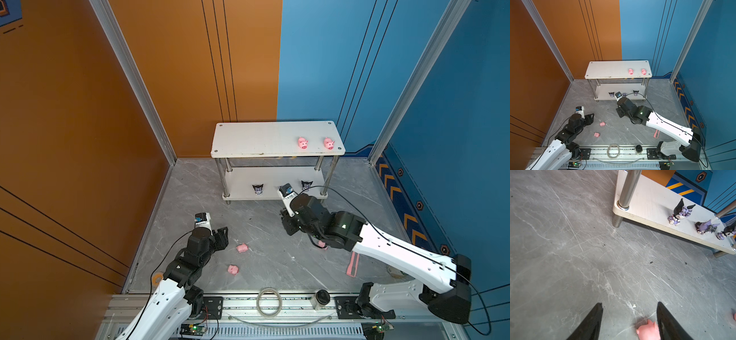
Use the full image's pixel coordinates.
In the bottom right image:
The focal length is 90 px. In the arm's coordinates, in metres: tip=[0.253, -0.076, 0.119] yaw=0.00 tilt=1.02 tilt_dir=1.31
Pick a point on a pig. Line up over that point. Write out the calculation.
Pig: pixel (648, 331)
Going straight down, the gripper lands at: (606, 309)
Error right in the picture: about 0.073 m
Error up in the picture: about -0.033 m
Picture right, in the arm's axes = (cos(yaw), sin(yaw)) = (cos(0.00), sin(0.00)) = (1.000, 0.000)
Picture up, in the arm's axes = (-sin(yaw), cos(yaw)) = (0.000, 1.000)
Move = error right * picture right + error up * picture up = 0.073 * (1.000, 0.000) + (-0.033) * (0.000, 1.000) = (0.073, -0.033) m
Goal = tip + move = (0.253, -0.076) + (0.073, -0.033) = (0.326, -0.109) m
Length of the move = sqrt(0.073^2 + (-0.033)^2) = 0.080 m
Lined up to begin with (within 0.02 m)? 0.080 >= 0.02, so no
